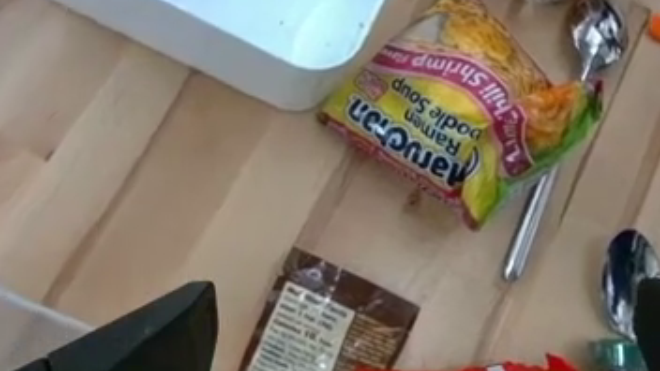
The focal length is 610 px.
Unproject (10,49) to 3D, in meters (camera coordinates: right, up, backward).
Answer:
(-0.170, 0.072, -0.337)

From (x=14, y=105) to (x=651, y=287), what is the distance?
12.74 inches

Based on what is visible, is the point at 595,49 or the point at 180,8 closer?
the point at 180,8

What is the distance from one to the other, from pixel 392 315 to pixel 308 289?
0.159 ft

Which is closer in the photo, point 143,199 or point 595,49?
point 143,199

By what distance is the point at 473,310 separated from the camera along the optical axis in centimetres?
33.3

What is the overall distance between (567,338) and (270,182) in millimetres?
189

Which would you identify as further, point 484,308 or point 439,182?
point 484,308

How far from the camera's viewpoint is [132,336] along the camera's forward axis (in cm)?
8.3

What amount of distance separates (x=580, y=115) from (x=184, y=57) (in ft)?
0.692

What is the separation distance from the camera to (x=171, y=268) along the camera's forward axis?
32.0 cm

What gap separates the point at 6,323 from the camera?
0.305 metres

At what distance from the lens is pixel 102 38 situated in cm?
34.4

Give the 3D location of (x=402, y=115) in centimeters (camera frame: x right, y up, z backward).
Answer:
(3.7, 3.6, -31.1)

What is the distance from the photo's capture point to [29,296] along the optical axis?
30.9cm

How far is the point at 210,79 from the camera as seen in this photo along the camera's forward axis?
1.133 feet

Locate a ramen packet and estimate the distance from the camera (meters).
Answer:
(462, 128), 0.292 meters

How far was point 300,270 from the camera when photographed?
31.6 cm
